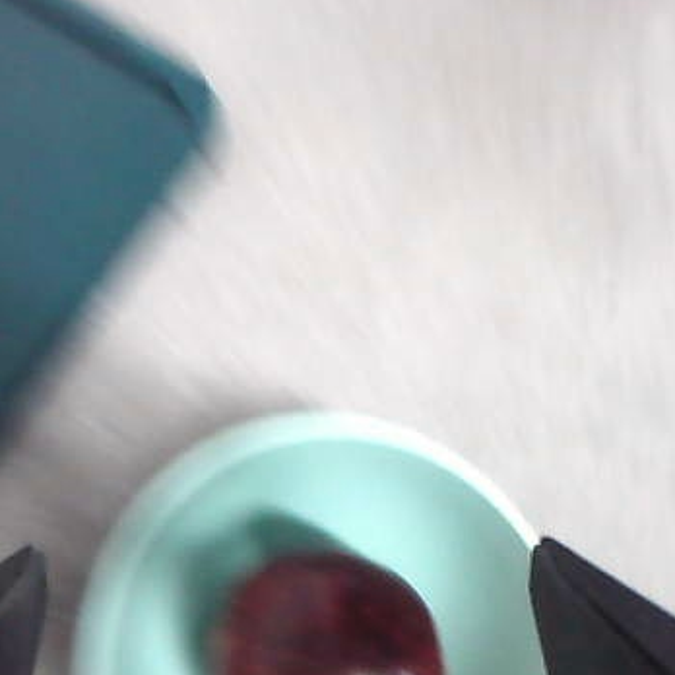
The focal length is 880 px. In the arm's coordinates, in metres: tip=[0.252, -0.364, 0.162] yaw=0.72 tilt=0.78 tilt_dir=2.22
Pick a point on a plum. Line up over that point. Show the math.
Plum: at (332, 670)
Going straight down, the gripper lands at: (272, 640)
Gap right in the image ~ 0.014 m
Gap up in the image ~ -0.007 m
Image right, in the arm's axes = (cos(yaw), sin(yaw)) = (cos(0.72), sin(0.72)) = (0.752, 0.659)
Image up, in the arm's axes = (-sin(yaw), cos(yaw)) = (-0.659, 0.752)
Move = gap right * image right + gap up * image up = 0.014 * (0.752, 0.659) + (-0.007) * (-0.659, 0.752) = (0.015, 0.004) m
New position = tip + move = (0.252, -0.364) + (0.015, 0.004) = (0.267, -0.360) m
Distance to move = sqrt(0.015**2 + 0.004**2) = 0.016 m
Lined up before the move (within 0.02 m)? 0.016 < 0.02, so yes
